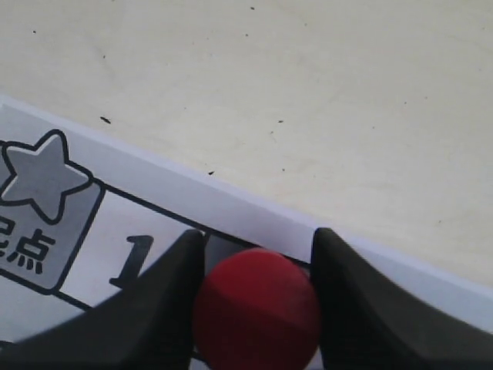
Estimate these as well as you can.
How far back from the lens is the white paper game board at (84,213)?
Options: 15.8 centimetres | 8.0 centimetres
15.8 centimetres
